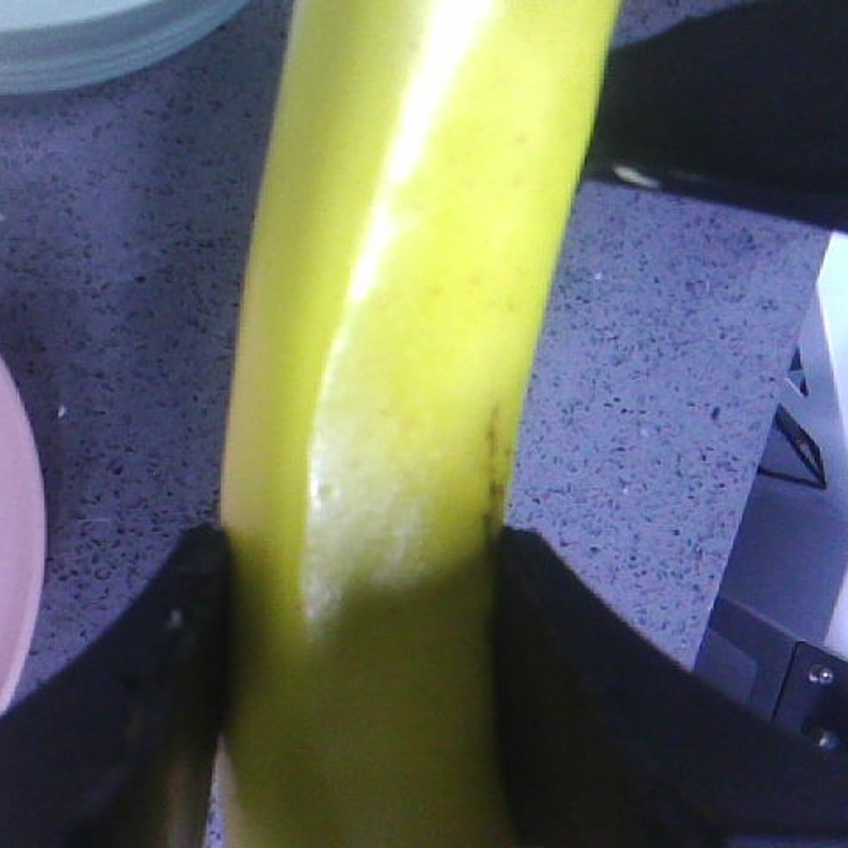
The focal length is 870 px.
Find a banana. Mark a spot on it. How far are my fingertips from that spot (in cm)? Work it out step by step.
Where the fingertips would meet: at (358, 635), depth ≈ 11.6 cm
Banana: at (433, 119), depth ≈ 10.3 cm
Forward = object depth - fingertip depth = 10.3 - 11.6 = -1.3 cm
Right of the fingertips ≈ 0.9 cm
Down from the fingertips ≈ -6.5 cm
Distance = √(forward² + right² + down²) = √((-1.3)² + 0.9² + (-6.5)²) = 6.7 cm
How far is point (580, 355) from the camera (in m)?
0.28
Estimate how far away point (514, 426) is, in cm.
11.7
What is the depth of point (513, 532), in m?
0.11
